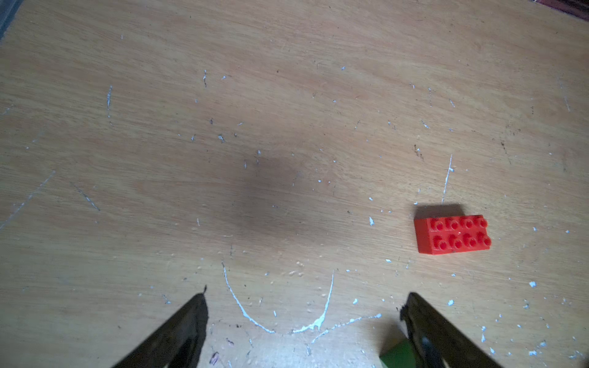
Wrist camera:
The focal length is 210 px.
The long red brick seen at (453, 233): less than 40 cm from camera?
Yes.
Of pixel (163, 257) and pixel (190, 39), is the latter farther from the camera?
Yes.
What's the spatial distance between the long red brick seen at (453, 233) and pixel (446, 162) (cm)?
Close to 8.0 cm.
Quick check: how far is pixel (94, 51) from pixel (97, 51) (cm)?
I'd say 0.2 cm.
Now determine: pixel (94, 51) or pixel (119, 347), which is farther from the camera?
The farther one is pixel (94, 51).
How far away does pixel (446, 162) sit from the point where this was shot (cm)?
Roughly 23.4 cm.
What depth would a depth sensor at the camera report for pixel (282, 275) (cm)?
The camera is 18.5 cm from pixel (282, 275).
